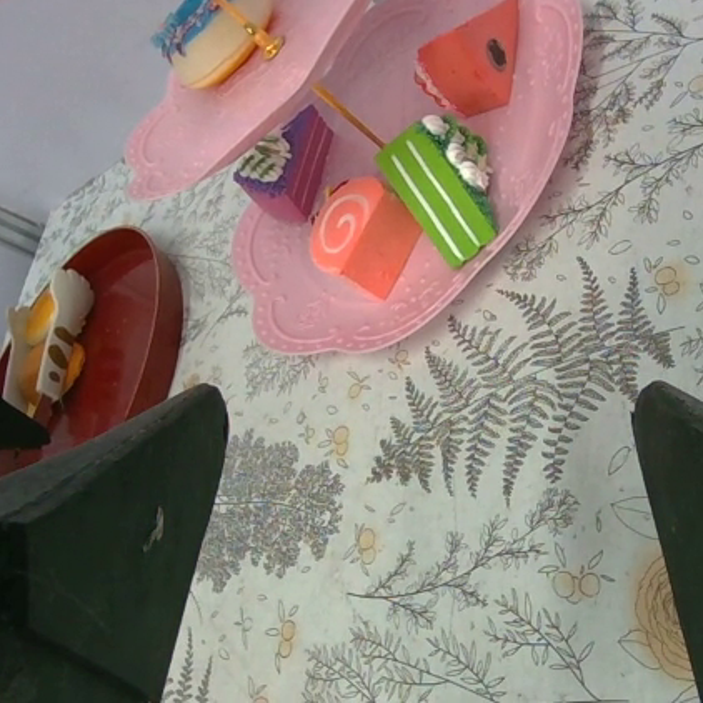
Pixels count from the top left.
width of the pastry at [433, 165] in scene	5 centimeters
the pastry at [433, 165] measured length	7 centimeters
